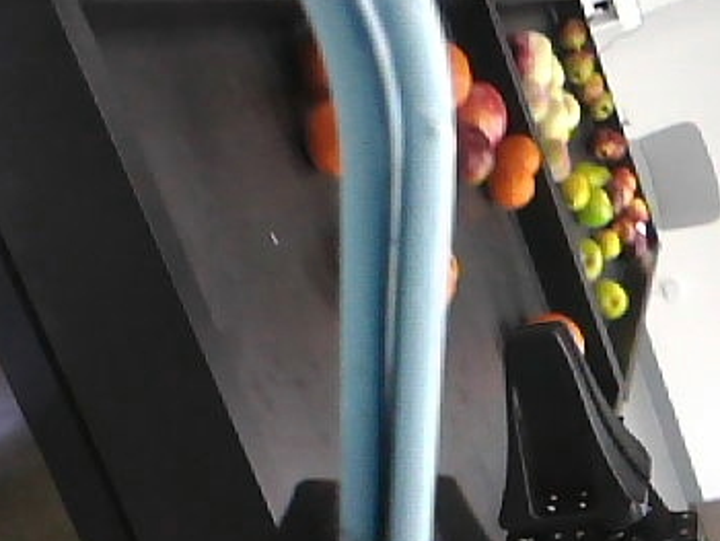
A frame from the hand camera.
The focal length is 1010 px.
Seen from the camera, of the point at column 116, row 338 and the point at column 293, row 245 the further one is the point at column 293, row 245.
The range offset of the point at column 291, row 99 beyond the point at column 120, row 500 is 27.0 centimeters.
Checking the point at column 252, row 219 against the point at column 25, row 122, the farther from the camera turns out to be the point at column 252, row 219.
